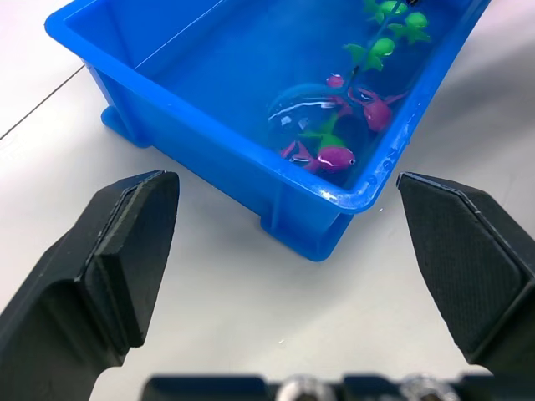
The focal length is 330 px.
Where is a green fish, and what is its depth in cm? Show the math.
Position in the image: (416, 21)
Endpoints: (393, 32), (427, 26)
Size in pixels = sqrt((427 - 393)**2 + (32 - 26)**2) = 35 px
Real size ~ 2.8 cm
Depth = focal length * real size / size in pixels = 330 * 2.8 / 35 = 26.4 cm
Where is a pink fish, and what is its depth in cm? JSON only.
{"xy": [378, 113], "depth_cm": 22.1}
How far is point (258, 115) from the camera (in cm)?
23.3
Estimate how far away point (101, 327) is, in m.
0.059
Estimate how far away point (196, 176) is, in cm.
23.3
